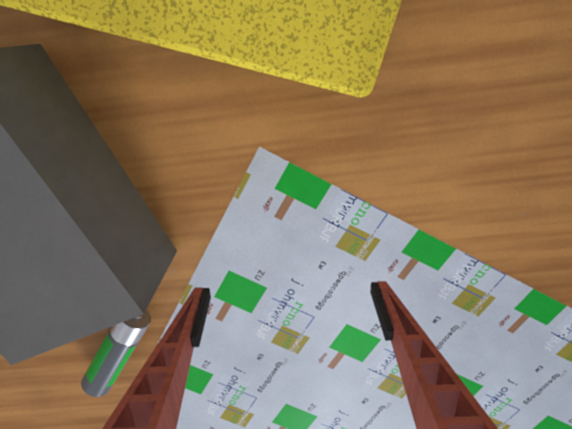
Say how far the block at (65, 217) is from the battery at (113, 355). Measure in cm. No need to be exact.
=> 9
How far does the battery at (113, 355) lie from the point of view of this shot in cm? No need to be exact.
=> 19
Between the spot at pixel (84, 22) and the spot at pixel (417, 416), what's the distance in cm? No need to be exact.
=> 13
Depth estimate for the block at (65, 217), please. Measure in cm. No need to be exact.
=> 13
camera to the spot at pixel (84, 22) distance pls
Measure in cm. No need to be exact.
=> 11
